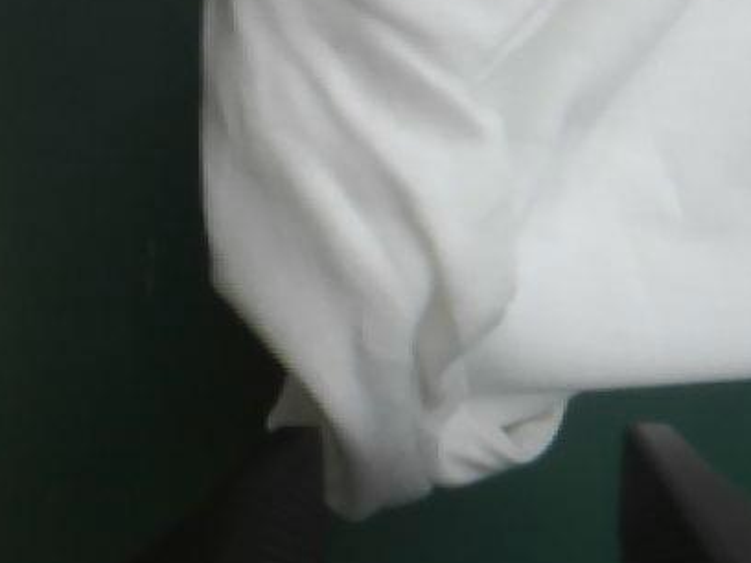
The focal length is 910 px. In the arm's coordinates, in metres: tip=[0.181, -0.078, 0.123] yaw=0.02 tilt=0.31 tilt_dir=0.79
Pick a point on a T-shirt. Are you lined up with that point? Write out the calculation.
T-shirt: pixel (626, 151)
Spot straight below the gripper: (418, 383)
Gap right in the image ~ 0.035 m
Gap up in the image ~ 0.041 m
Image right, in the arm's axes = (cos(yaw), sin(yaw)) = (cos(0.02), sin(0.02)) = (1.000, 0.020)
Image up, in the arm's axes = (-sin(yaw), cos(yaw)) = (-0.020, 1.000)
Move = gap right * image right + gap up * image up = 0.035 * (1.000, 0.020) + 0.041 * (-0.020, 1.000) = (0.034, 0.042) m
Target = tip + move = (0.181, -0.078) + (0.034, 0.042) = (0.215, -0.036) m
Distance to move = sqrt(0.034**2 + 0.042**2) = 0.054 m
Lined up (within 0.02 m)? 0.054 >= 0.02, so no
